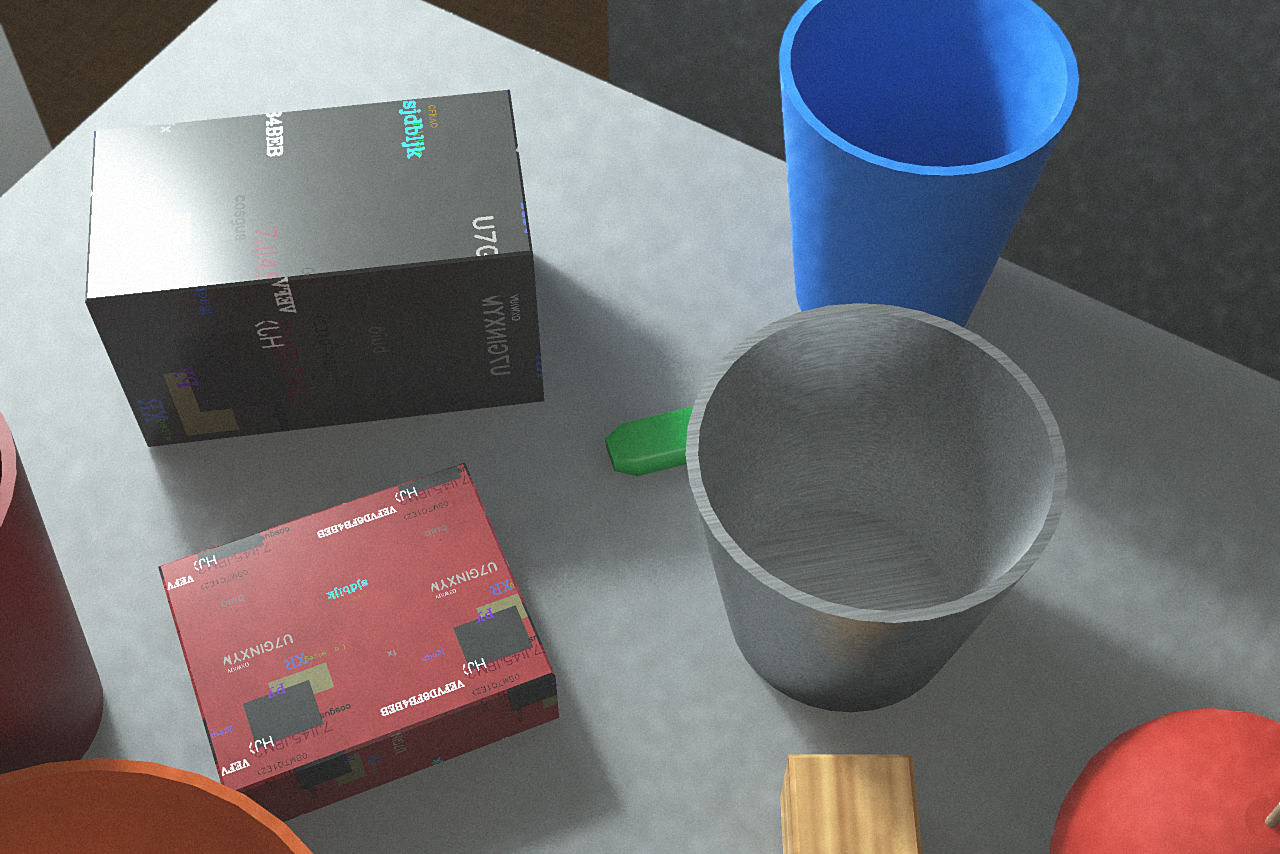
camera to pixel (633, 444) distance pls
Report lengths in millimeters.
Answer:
491
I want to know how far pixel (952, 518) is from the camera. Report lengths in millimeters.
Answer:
459
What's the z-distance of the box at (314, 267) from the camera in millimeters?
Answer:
447
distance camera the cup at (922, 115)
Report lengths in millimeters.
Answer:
511
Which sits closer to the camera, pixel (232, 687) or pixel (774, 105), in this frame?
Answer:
pixel (232, 687)
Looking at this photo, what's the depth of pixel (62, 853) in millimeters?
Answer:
407
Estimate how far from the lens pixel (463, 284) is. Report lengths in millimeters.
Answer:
457
